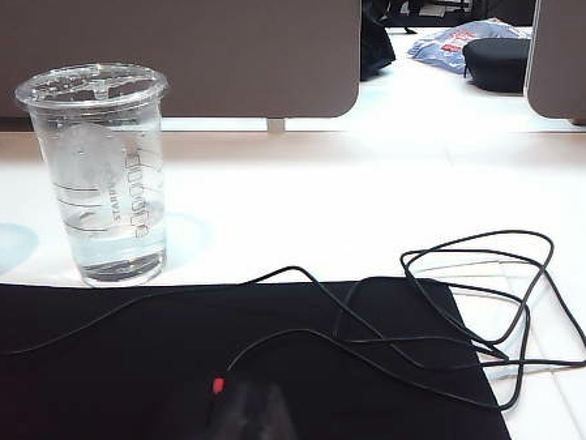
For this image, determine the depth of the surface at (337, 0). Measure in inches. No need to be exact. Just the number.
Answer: 26
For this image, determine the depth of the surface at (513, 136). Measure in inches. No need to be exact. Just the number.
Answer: 28
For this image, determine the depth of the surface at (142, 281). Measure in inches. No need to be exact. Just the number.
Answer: 18
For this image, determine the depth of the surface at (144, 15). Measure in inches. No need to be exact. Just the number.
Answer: 26
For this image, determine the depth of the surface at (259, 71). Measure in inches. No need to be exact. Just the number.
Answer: 28
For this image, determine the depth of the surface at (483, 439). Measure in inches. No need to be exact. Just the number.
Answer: 12
